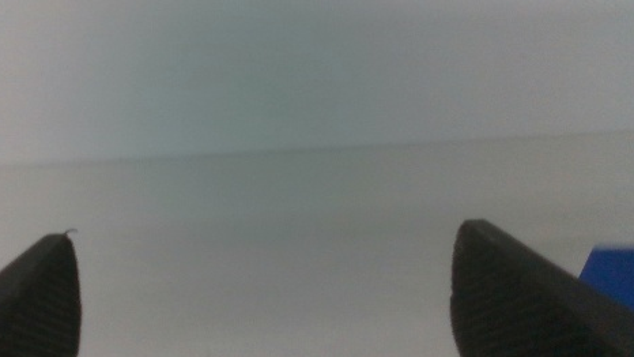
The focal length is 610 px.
Q: After going 0.12 m forward, am I still short of the blue cube at (633, 277)?
[A] Yes [B] No
A: A
Q: how much sideways and how much vertical for the gripper to target the blue cube at (633, 277)
[A] 0.23 m to the right, 0.16 m up [B] 0.23 m to the left, 0.16 m up [C] 0.23 m to the left, 0.16 m down [D] 0.23 m to the right, 0.16 m down
A: D
